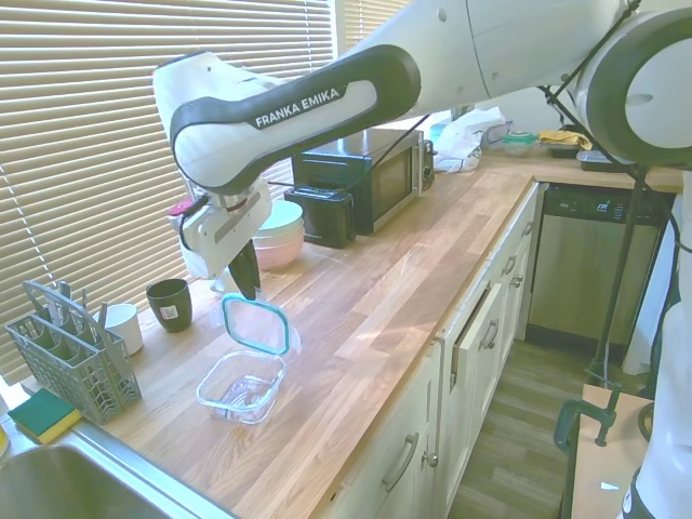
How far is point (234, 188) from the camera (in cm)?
43.4
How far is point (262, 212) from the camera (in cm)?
66.6
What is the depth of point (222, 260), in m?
0.569
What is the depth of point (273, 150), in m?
0.400
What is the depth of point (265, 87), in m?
0.472
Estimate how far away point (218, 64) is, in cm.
48.7
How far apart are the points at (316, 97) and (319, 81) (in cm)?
1.3
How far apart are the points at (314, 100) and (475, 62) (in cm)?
13.9
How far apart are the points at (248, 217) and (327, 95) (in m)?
0.302
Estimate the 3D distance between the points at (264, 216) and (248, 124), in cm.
29.0
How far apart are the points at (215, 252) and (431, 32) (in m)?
0.362
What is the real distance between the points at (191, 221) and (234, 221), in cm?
7.7
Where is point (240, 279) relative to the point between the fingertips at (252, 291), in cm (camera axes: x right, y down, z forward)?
-1.2, -2.1, -3.0
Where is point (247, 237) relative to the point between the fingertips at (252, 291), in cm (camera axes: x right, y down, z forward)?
0.5, -8.4, -5.7
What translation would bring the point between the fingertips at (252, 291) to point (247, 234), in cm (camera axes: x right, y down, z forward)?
0.5, -8.9, -5.8
